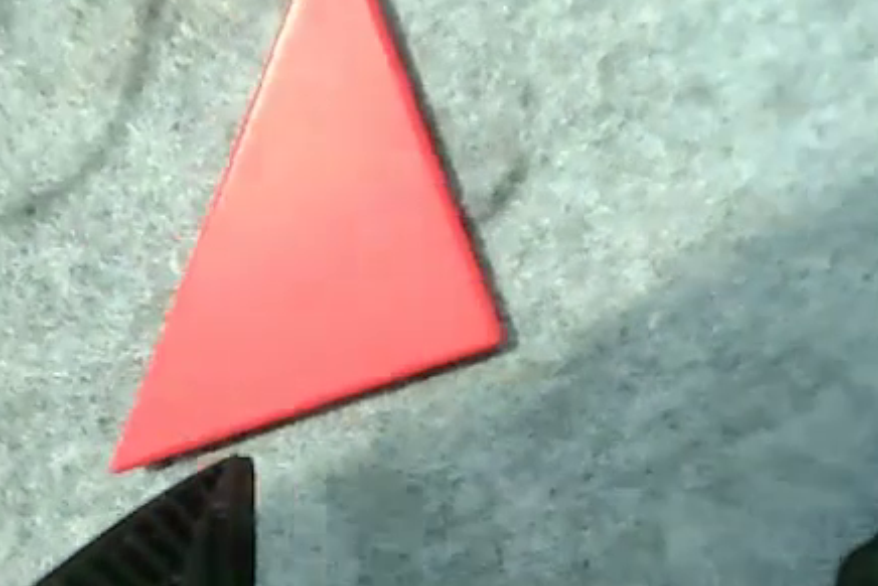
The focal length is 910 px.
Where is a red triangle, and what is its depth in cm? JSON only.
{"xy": [331, 286], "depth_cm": 13.9}
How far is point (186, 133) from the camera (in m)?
0.150
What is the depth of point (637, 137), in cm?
13.7
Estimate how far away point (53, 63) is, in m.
0.152
